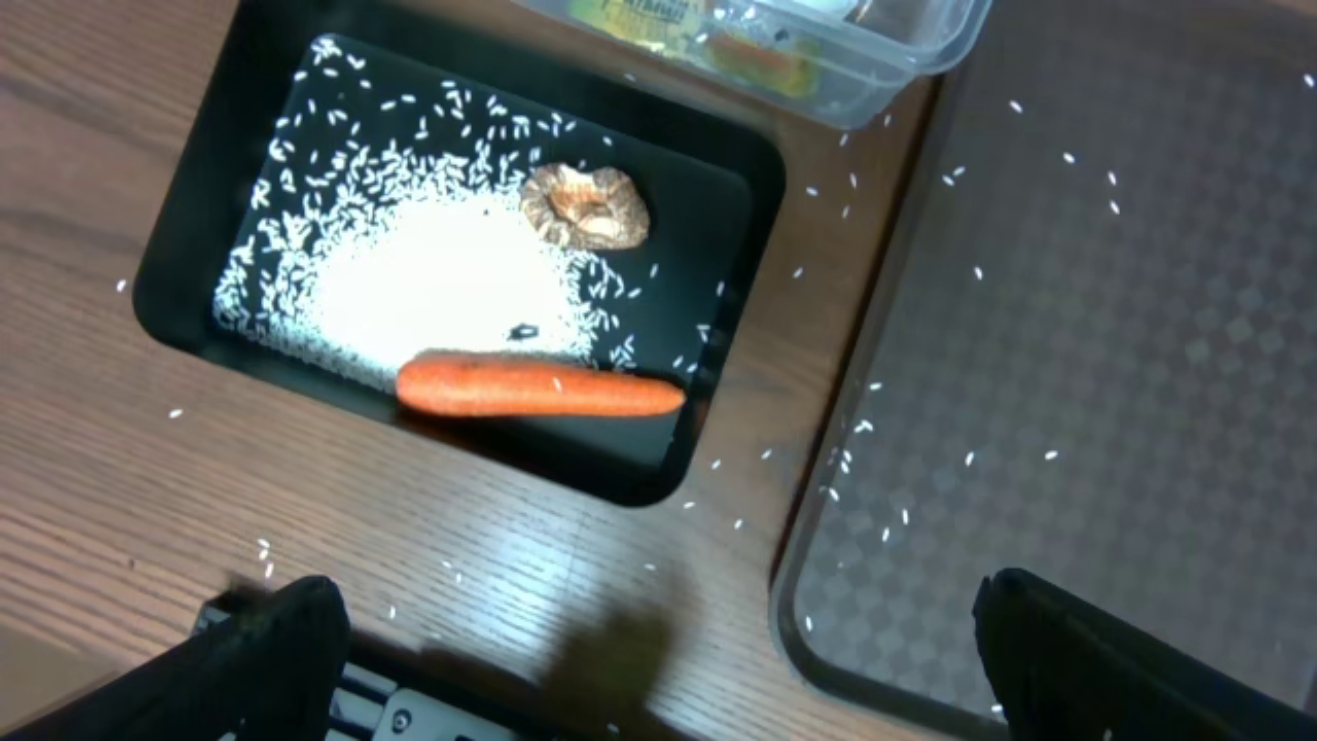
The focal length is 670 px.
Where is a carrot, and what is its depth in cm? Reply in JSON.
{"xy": [449, 383], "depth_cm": 31.9}
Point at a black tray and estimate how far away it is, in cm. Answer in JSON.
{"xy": [702, 163], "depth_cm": 34.9}
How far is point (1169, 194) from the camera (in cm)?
34.8
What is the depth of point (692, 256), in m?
0.347
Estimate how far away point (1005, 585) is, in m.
0.090
